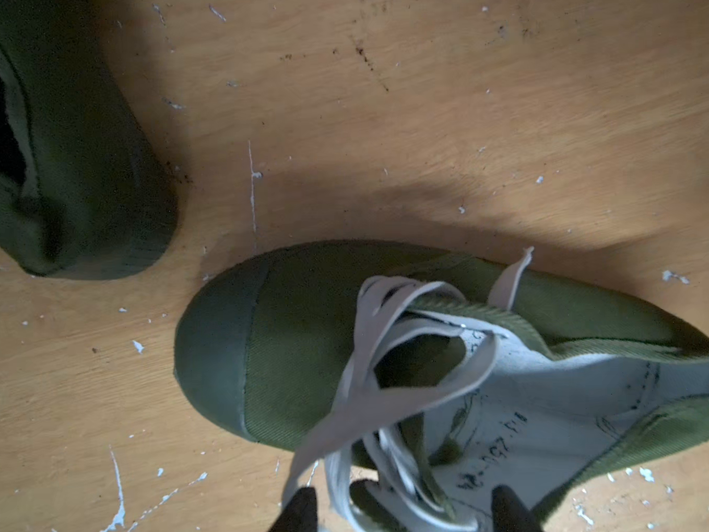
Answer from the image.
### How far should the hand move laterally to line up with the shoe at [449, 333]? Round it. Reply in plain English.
Compared with the fingertips, the shoe at [449, 333] sits off to the side by 2 cm to the right.

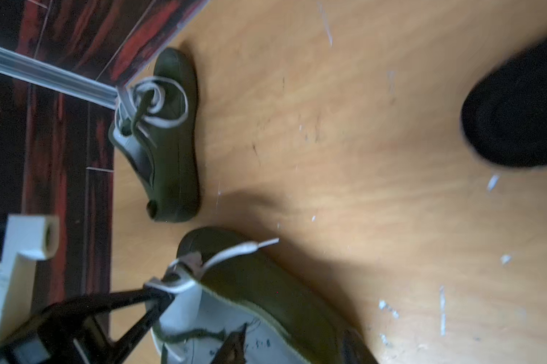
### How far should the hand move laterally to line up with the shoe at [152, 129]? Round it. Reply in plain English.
Compared with the fingertips, the shoe at [152, 129] sits off to the side by 18 cm to the left.

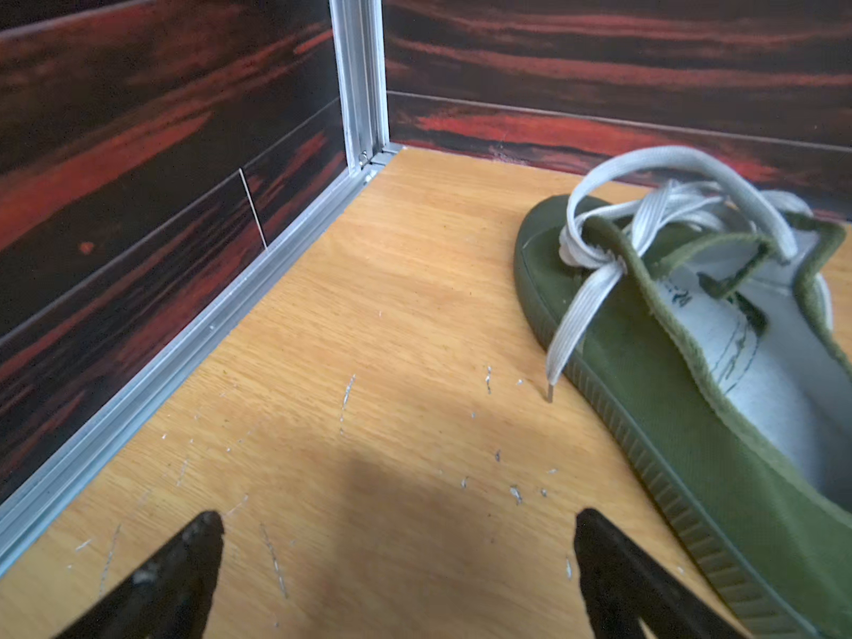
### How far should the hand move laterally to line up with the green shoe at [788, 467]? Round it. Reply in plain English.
Compared with the fingertips, the green shoe at [788, 467] sits off to the side by 15 cm to the right.

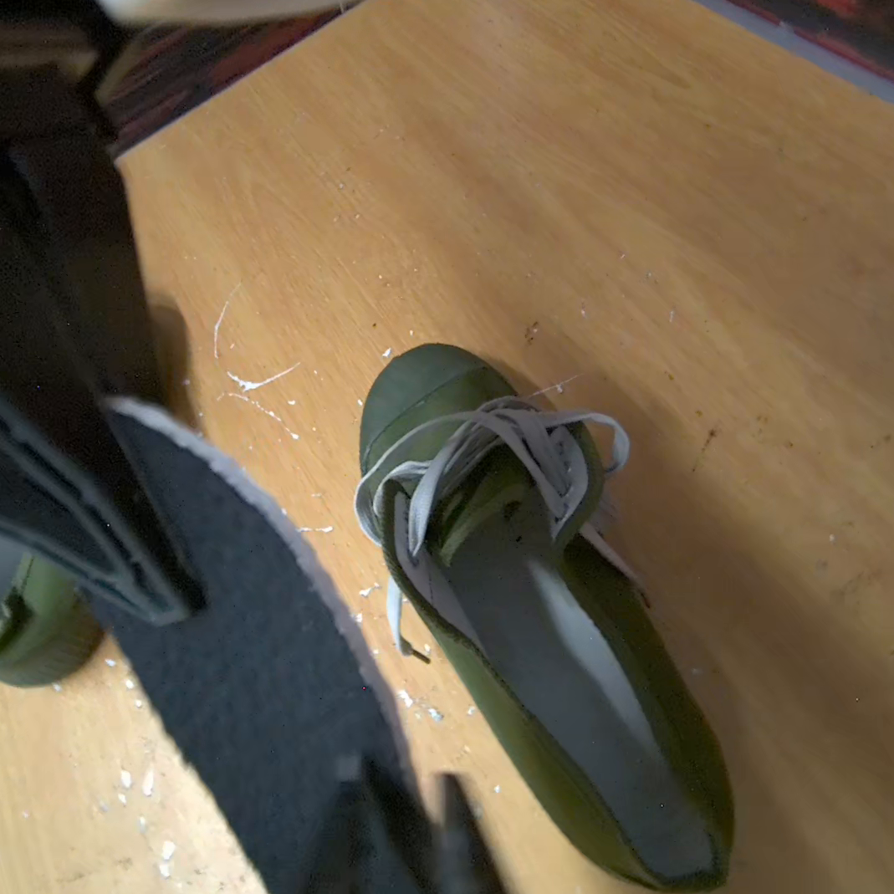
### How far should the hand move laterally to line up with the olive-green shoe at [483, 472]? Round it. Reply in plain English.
Compared with the fingertips, the olive-green shoe at [483, 472] sits off to the side by 4 cm to the right.

